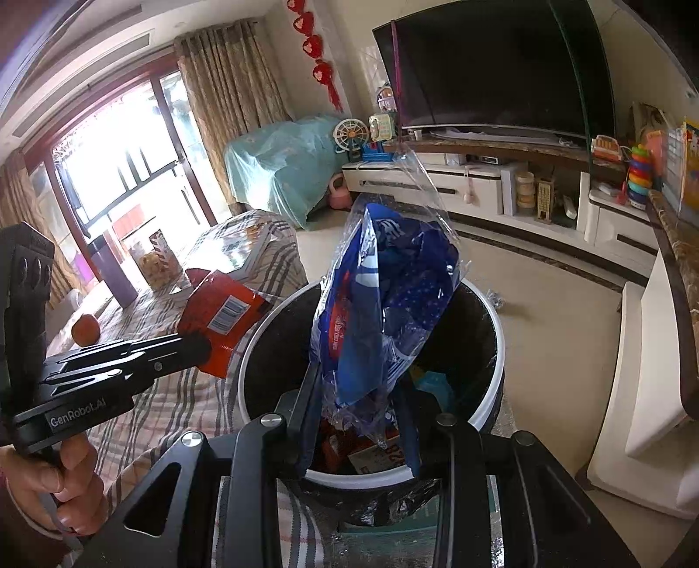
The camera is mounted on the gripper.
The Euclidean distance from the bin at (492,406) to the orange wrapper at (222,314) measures 166 mm.
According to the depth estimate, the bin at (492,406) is 127 mm from the camera.
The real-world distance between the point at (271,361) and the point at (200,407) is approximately 87 mm.
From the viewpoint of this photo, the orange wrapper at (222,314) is 150 mm away.
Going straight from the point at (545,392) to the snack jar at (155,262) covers 990 mm.
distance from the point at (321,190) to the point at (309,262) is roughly 660 mm
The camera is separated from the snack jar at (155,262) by 458 mm.
